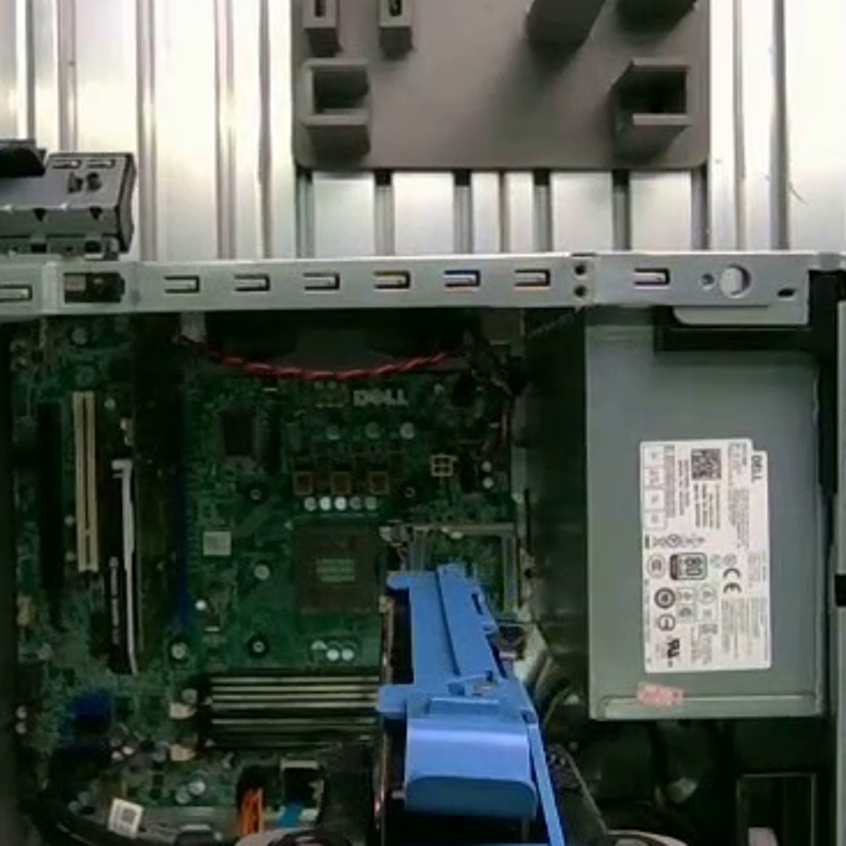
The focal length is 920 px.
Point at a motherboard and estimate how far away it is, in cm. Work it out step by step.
Position in the image: (220, 507)
Opposite edges: (18, 581), (522, 569)
Size in the image = √((522 − 18)² + (581 − 569)²) = 504 px
Actual size ≈ 24.5 cm
Depth = focal length × actual size ÷ size in the image = 920 × 24.5 ÷ 504 = 44.7 cm
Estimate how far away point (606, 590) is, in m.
0.304
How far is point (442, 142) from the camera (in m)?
0.450
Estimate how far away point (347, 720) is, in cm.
44.6
